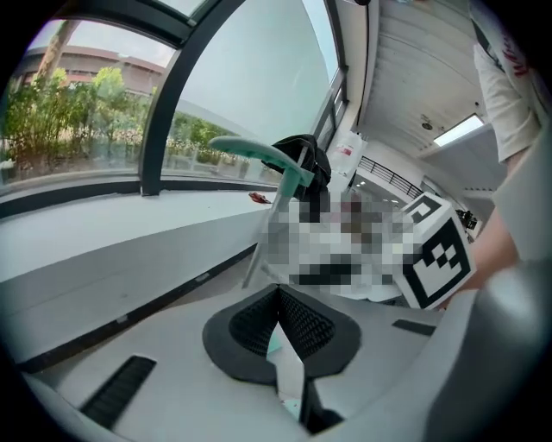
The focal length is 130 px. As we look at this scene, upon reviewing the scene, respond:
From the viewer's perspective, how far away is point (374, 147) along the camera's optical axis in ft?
10.292

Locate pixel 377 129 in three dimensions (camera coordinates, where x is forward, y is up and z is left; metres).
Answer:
(2.762, 2.697, -2.911)

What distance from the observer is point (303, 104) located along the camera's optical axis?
1.099m

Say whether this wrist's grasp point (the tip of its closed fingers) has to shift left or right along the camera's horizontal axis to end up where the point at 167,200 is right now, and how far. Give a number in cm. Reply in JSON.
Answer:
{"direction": "left", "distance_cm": 47.1}

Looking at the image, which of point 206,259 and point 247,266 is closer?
point 206,259

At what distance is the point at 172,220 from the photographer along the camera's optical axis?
14.36 inches

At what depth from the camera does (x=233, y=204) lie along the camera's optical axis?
700 mm

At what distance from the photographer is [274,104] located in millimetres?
824

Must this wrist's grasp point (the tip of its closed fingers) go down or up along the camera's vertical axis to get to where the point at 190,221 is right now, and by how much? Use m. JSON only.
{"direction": "up", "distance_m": 0.052}

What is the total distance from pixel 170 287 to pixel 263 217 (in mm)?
656

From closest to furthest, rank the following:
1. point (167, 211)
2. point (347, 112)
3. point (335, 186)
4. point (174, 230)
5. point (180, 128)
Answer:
point (174, 230) → point (167, 211) → point (180, 128) → point (335, 186) → point (347, 112)

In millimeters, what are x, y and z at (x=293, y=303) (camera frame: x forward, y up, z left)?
(84, -59, -11)

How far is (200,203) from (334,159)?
143.2 centimetres

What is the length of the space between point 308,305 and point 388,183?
15.655 feet

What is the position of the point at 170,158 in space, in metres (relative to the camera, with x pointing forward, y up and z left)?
(0.497, 0.311, 0.534)

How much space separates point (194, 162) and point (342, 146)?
1445mm

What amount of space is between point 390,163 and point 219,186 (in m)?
4.633

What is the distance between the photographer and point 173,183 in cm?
52.2

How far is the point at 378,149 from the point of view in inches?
122.07

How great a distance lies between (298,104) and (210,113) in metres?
0.984

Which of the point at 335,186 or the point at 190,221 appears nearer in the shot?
the point at 190,221

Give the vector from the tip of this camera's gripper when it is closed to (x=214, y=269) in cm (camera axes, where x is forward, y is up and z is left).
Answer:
(54.8, -22.0, 36.3)

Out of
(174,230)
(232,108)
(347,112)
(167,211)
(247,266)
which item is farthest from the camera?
(347,112)

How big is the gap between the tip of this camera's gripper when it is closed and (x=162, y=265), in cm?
47.9

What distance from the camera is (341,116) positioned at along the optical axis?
7.009ft

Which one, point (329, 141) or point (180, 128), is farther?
point (329, 141)

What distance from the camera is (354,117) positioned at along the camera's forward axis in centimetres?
203.5
